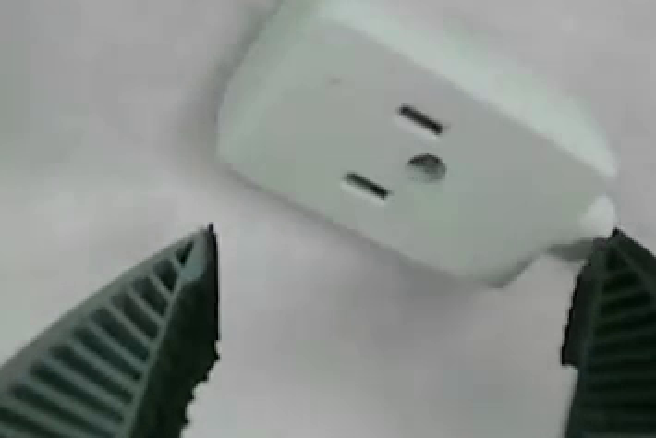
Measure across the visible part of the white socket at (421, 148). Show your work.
Actual size ≈ 3.5 cm
Edges: (368, 239), (481, 48)
Size in pixels = √((481 - 368)² + (239 - 48)²) = 222 px
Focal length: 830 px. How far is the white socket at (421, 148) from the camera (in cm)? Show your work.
Distance = focal length · actual size / size in pixels = 830 · 3.5 / 222 = 13.1 cm
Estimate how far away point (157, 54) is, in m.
0.12
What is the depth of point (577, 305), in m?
0.11
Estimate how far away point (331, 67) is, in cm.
11.4
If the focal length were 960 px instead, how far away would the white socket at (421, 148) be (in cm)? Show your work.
Distance = focal length · actual size / size in pixels = 960 · 3.5 / 222 = 15.1 cm
